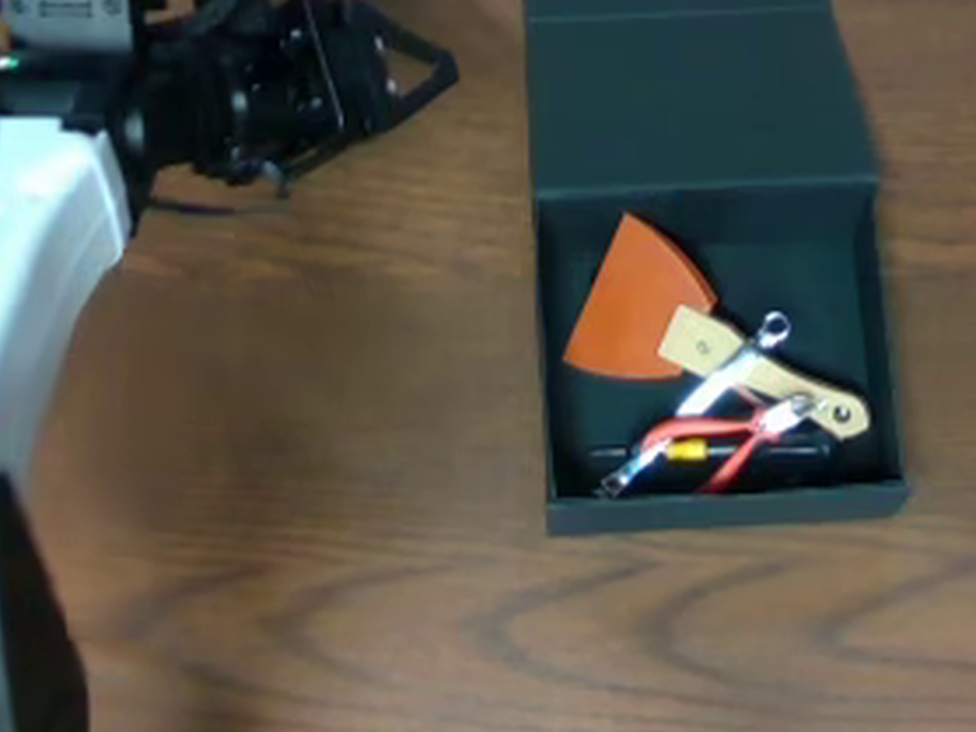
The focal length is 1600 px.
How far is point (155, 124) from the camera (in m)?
0.64
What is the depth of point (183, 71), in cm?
69.7
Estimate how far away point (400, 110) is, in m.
0.76
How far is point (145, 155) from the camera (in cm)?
62.1
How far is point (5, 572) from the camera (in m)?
0.46
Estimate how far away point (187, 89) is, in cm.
69.8
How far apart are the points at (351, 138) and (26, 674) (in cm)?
34.3
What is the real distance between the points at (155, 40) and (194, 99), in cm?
3.5
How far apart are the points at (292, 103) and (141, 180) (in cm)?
11.6
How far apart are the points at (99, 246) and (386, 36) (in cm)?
22.5
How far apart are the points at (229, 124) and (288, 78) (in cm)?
3.8
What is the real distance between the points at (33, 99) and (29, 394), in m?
0.12
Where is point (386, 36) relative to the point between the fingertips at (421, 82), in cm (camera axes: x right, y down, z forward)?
-1.0, -1.2, -5.6
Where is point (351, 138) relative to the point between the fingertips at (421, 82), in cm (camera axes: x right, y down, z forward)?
-2.3, 4.0, -7.7
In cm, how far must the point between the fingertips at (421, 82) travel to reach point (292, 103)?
10.5
